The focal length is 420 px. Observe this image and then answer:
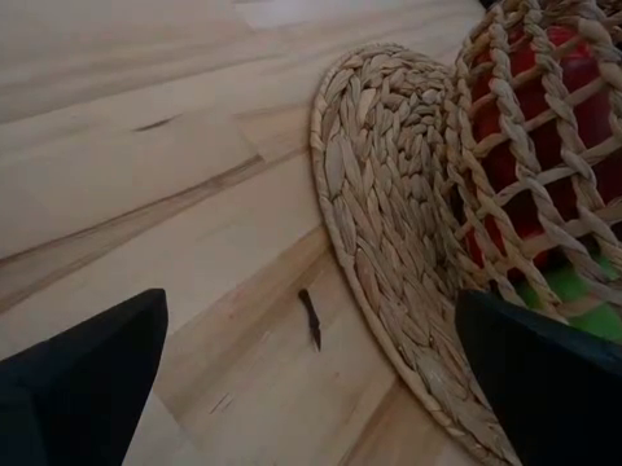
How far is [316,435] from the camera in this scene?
18.4 cm

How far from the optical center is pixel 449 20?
21.62 inches

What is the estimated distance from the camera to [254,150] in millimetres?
237

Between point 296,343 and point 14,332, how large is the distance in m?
0.115

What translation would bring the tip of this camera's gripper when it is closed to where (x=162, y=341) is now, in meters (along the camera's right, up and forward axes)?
(-0.039, -0.006, -0.008)

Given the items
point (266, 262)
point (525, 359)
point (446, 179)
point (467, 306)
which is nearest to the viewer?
point (525, 359)

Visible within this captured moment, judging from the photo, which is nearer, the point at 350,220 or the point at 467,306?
the point at 467,306

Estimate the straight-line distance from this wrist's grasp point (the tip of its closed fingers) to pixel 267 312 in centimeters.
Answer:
9.1

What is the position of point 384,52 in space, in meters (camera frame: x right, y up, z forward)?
(0.063, 0.156, 0.369)

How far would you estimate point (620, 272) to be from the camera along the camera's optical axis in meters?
0.170

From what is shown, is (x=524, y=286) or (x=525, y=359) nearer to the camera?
(x=525, y=359)

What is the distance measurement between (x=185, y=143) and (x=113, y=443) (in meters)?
0.161

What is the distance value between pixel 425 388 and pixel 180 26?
0.249 metres

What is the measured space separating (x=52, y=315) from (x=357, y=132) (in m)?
0.218

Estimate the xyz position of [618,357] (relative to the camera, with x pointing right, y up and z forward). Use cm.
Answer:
(5.0, -2.0, 7.1)

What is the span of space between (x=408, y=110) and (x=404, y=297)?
16.7 centimetres

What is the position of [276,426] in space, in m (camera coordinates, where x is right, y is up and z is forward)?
(-0.014, -0.081, 0.174)

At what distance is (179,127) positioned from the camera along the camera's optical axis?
8.33 inches

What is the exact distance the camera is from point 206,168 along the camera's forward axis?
0.693 feet

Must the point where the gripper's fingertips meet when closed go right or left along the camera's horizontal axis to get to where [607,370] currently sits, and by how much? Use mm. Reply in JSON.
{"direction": "right", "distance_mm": 43}

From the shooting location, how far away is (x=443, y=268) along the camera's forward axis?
27.7cm

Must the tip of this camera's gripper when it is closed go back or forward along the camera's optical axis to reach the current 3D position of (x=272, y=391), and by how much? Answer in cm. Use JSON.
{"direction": "forward", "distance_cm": 6.9}

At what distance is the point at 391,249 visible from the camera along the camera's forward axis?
0.258 meters

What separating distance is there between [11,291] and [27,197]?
0.038m

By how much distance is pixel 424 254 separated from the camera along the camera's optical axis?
0.274m

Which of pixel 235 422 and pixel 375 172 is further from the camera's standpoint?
pixel 375 172

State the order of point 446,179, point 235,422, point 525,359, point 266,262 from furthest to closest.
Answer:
point 446,179 → point 266,262 → point 235,422 → point 525,359
